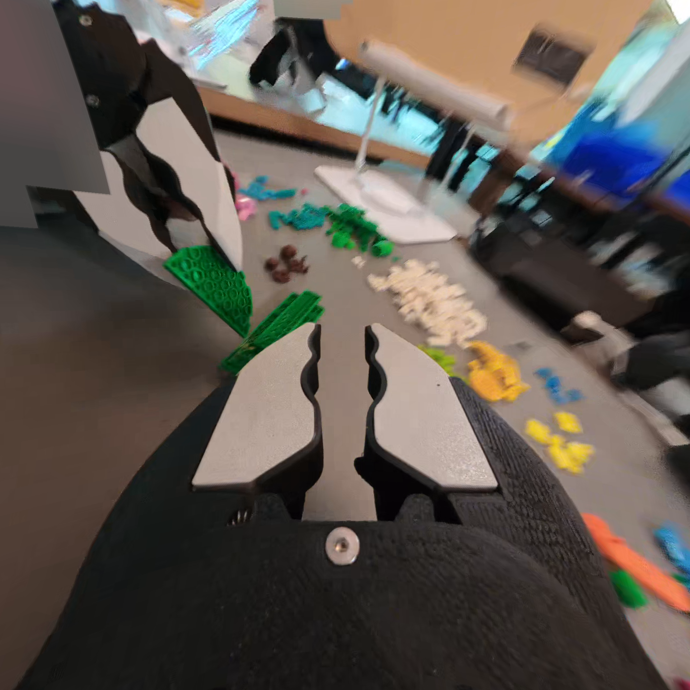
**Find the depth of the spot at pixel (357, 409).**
205 millimeters

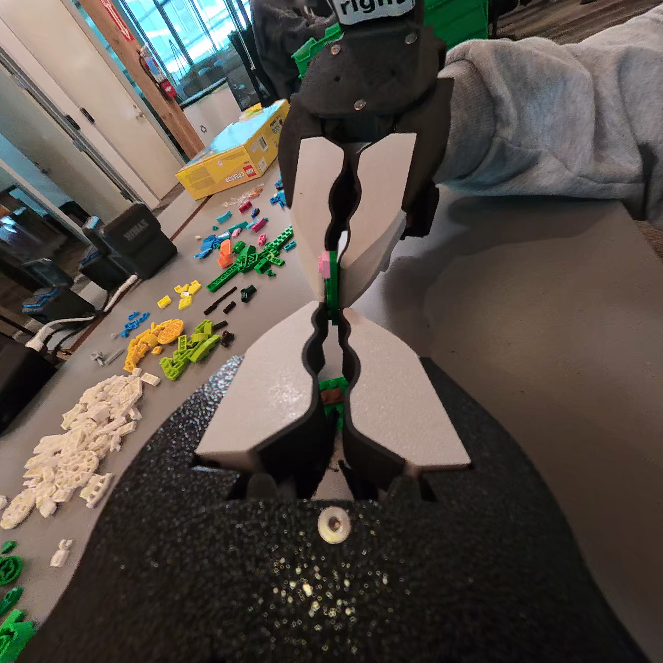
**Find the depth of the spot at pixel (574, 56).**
180 millimeters

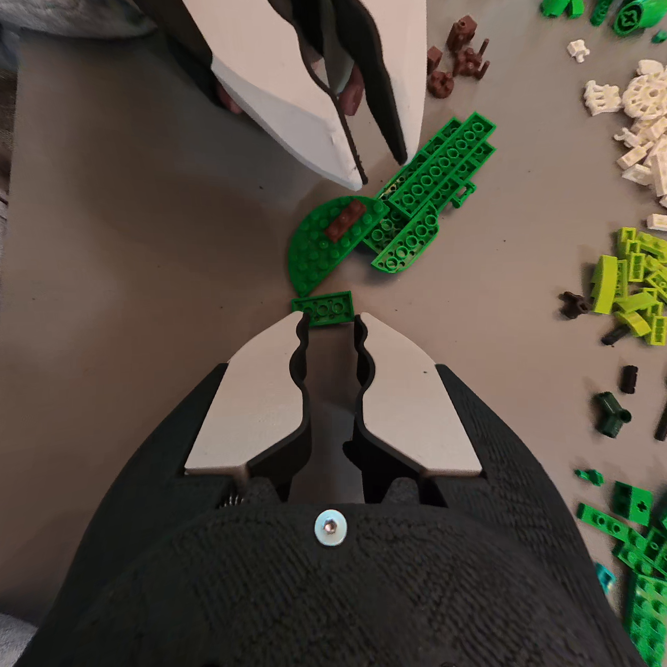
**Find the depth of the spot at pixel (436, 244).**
163 millimeters

